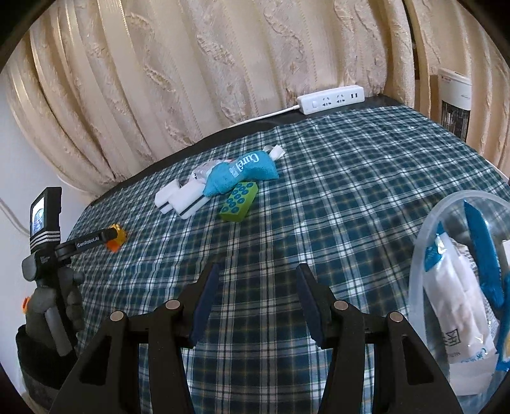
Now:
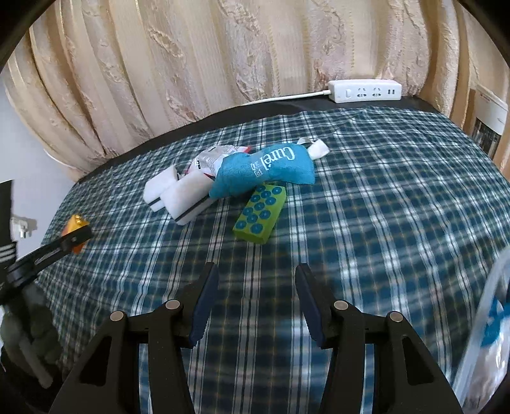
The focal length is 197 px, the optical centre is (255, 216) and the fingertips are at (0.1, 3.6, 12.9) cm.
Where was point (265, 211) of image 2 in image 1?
[241, 199]
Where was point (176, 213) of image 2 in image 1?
[180, 210]
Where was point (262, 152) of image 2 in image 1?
[237, 159]
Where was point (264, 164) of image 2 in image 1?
[238, 167]
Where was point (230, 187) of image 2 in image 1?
[217, 187]
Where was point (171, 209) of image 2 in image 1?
[177, 207]
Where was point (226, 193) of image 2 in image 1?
[215, 192]
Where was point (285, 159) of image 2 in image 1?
[252, 161]
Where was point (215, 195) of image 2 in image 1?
[207, 194]
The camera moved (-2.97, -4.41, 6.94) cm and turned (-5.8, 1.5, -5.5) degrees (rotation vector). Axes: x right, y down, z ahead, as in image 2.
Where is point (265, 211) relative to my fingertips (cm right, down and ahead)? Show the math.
In image 1: (241, 199)
Lens distortion: small
Corrected for the turn = (241, 199) rotated by (5.8, -1.5, 5.5) degrees = (238, 177)
Shift in y = 177 - 211 = -34 px
Pixels from centre = 177 - 216 = -39 px
Depth = (focal length × move down - pixels from centre × move ahead) / shift = (197 × (-4.41) - (-39) × 6.94) / (-34) = (-868.77 - (-270.66)) / (-34) = -598.11 / (-34) = 17.6 cm
Right of the camera = (x - centre x) × depth / focal length = (265 - 255) × 17.6 / 197 = 0.9 cm
Down from the camera = (y - centre y) × depth / focal length = (211 - 216) × 17.6 / 197 = -0.4 cm
From the fingertips = (right, down, depth) - fingertips = (0.9, -0.4, 17.6) - (0.1, 3.6, 12.9) = (0.8, -4.0, 4.7) cm
Would closing now pinch that exact spot? no
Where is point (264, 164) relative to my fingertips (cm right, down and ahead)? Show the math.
In image 1: (238, 167)
Lens distortion: small
Corrected for the turn = (238, 167) rotated by (5.8, -1.5, 5.5) degrees = (238, 143)
Shift in x = 238 - 264 = -26 px
Pixels from centre = 238 - 255 = -17 px
Depth = (focal length × move right - pixels from centre × move ahead) / shift = (197 × (-2.97) - (-17) × 6.94) / (-26) = (-585.09 - (-117.98)) / (-26) = -467.11 / (-26) = 18.0 cm
Right of the camera = (x - centre x) × depth / focal length = (264 - 255) × 18.0 / 197 = 0.8 cm
Down from the camera = (y - centre y) × depth / focal length = (164 - 216) × 18.0 / 197 = -4.8 cm
From the fingertips = (right, down, depth) - fingertips = (0.8, -4.8, 18.0) - (0.1, 3.6, 12.9) = (0.7, -8.4, 5.1) cm
Would closing now pinch that exact spot? no
